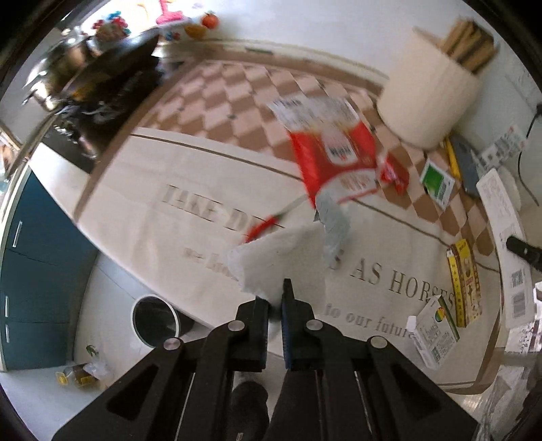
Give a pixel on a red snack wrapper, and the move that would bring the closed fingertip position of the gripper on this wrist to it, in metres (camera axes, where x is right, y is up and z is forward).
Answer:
[334, 154], offset (0.094, 0.145, 0.150)

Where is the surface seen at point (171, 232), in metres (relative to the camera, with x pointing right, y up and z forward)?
(-0.135, -0.005, 0.255)

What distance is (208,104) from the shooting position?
33.5 cm

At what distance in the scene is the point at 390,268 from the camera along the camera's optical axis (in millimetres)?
234

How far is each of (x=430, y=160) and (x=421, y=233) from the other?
0.169 meters

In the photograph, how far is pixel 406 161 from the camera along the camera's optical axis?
29.3 centimetres

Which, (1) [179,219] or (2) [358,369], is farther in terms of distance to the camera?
(1) [179,219]

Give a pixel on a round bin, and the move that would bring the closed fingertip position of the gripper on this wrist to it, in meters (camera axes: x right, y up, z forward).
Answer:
(154, 321), offset (-0.551, -0.400, 0.658)

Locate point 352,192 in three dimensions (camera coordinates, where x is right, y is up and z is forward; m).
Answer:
(0.115, 0.051, 0.270)

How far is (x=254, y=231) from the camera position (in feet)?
0.831

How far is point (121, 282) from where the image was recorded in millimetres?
976

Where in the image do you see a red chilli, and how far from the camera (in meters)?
(263, 228), 0.254 meters

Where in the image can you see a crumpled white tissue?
[281, 263]

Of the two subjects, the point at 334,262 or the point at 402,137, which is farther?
the point at 402,137

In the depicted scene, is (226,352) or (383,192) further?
(383,192)

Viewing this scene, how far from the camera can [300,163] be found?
274mm

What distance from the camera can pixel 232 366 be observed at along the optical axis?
0.203 ft

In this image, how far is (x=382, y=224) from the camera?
0.255 m

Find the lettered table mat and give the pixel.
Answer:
(142, 207)

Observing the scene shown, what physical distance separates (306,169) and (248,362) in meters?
0.251

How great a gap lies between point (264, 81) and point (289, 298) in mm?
434

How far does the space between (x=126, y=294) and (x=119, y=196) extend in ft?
3.320
